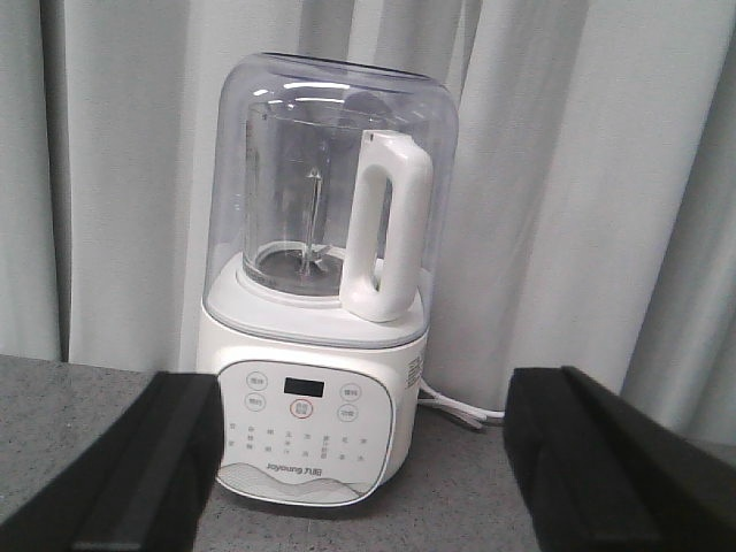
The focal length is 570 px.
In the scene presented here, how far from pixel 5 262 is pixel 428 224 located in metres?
0.465

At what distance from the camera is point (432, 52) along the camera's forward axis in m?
0.575

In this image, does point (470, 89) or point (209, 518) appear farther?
point (470, 89)

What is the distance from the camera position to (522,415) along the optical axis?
0.099 m

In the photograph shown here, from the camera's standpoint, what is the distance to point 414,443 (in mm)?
601

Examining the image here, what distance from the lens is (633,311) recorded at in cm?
62.4

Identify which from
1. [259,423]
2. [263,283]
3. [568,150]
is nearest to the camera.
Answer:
[259,423]

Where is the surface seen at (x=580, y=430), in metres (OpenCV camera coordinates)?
(0.033, 0.027, 0.089)

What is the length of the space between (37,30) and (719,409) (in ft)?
2.800

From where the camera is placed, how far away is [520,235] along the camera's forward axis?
619 millimetres

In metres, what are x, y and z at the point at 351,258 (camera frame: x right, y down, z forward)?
(-0.016, 0.001, 0.475)

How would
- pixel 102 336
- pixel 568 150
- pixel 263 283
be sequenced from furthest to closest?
pixel 102 336, pixel 568 150, pixel 263 283

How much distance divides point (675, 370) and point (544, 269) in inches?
7.94

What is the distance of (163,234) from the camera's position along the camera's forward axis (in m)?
0.615

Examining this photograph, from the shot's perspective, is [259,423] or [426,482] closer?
[259,423]

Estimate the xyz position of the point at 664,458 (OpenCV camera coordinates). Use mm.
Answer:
(39, 27, 76)

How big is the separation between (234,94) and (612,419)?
1.349 ft

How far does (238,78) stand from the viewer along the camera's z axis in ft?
1.434

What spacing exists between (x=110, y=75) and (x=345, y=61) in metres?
0.224

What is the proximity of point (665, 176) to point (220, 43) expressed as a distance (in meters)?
0.457

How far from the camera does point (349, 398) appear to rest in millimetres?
442

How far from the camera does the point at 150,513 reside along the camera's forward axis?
7.0cm

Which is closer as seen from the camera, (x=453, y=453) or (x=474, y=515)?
(x=474, y=515)
